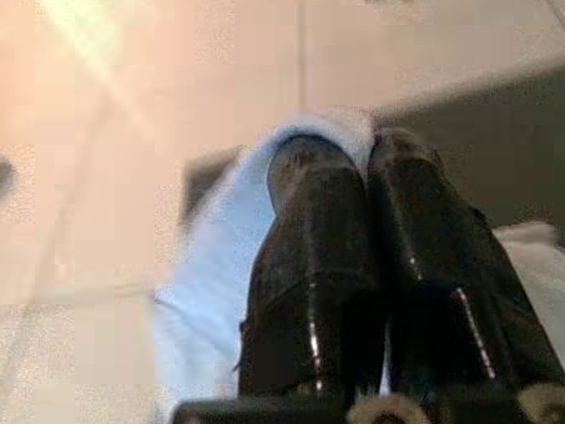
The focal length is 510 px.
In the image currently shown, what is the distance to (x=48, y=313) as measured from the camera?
1005mm

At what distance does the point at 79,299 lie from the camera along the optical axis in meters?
0.999

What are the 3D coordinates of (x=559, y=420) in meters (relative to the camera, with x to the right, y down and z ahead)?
(0.037, 0.028, 0.065)

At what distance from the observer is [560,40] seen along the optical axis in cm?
97.1

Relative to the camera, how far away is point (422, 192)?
68 mm

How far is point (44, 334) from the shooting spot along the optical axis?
0.976 metres

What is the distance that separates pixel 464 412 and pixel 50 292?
3.599ft

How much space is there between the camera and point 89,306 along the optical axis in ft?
3.212

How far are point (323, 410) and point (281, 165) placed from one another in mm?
38

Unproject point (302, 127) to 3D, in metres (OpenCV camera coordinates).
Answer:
(0.004, -0.015, 0.093)

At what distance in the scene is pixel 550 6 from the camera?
3.450ft

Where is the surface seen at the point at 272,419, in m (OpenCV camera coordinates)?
(-0.001, 0.027, 0.065)

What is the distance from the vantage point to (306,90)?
1171 mm

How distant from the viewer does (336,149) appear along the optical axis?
0.079 m
